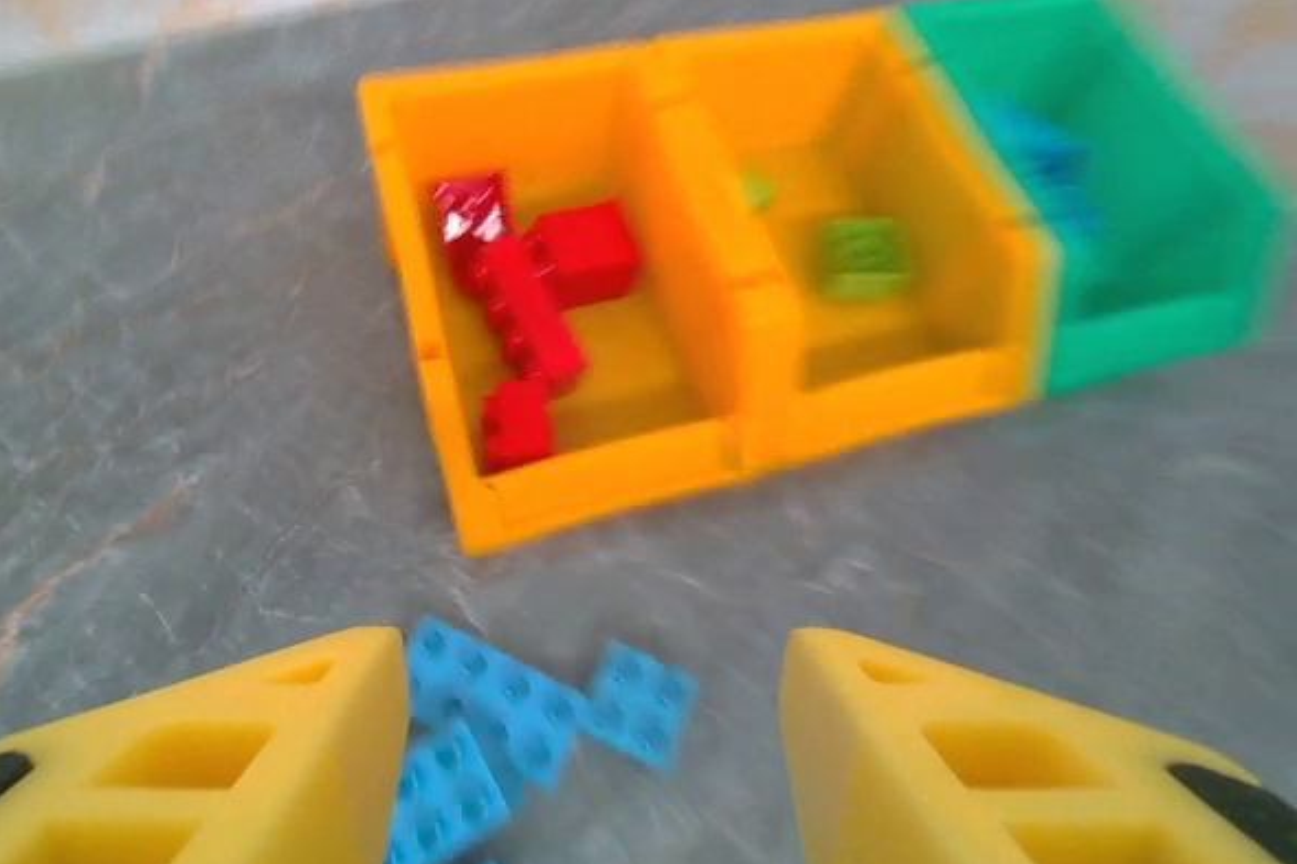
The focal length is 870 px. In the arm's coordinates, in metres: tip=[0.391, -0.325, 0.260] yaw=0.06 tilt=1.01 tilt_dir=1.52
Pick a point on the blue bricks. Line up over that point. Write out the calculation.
Blue bricks: pixel (517, 711)
Going straight down, the gripper lands at: (494, 801)
Error right in the image: about 0.008 m
Error up in the image: about 0.029 m
Image right, in the arm's axes = (cos(yaw), sin(yaw)) = (cos(0.06), sin(0.06)) = (0.998, 0.060)
Image up, in the arm's axes = (-sin(yaw), cos(yaw)) = (-0.060, 0.998)
Move = error right * image right + error up * image up = 0.008 * (0.998, 0.060) + 0.029 * (-0.060, 0.998) = (0.006, 0.029) m
New position = tip + move = (0.391, -0.325) + (0.006, 0.029) = (0.397, -0.296) m
Length of the move = sqrt(0.006^2 + 0.029^2) = 0.030 m
Already lined up (within 0.02 m)? 0.030 >= 0.02, so no
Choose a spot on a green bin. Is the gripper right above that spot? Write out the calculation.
Green bin: pixel (1148, 326)
Going straight down, the gripper lands at: (494, 801)
Error right in the image: about 0.269 m
Error up in the image: about 0.180 m
Image right, in the arm's axes = (cos(yaw), sin(yaw)) = (cos(0.06), sin(0.06)) = (0.998, 0.060)
Image up, in the arm's axes = (-sin(yaw), cos(yaw)) = (-0.060, 0.998)
Move = error right * image right + error up * image up = 0.269 * (0.998, 0.060) + 0.180 * (-0.060, 0.998) = (0.258, 0.196) m
New position = tip + move = (0.391, -0.325) + (0.258, 0.196) = (0.649, -0.129) m
Length of the move = sqrt(0.258^2 + 0.196^2) = 0.324 m
Lined up (within 0.02 m)? 0.324 >= 0.02, so no
